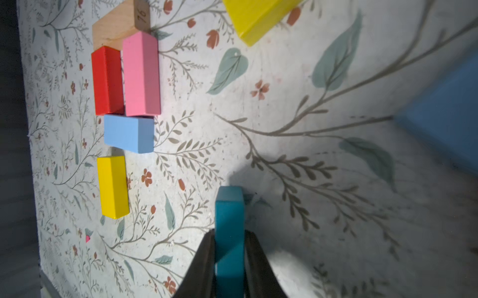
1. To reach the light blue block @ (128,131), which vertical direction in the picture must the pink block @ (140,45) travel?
down
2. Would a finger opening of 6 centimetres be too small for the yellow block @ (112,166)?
no
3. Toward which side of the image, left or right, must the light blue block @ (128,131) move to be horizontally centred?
right
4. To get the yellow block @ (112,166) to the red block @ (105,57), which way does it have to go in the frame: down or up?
up
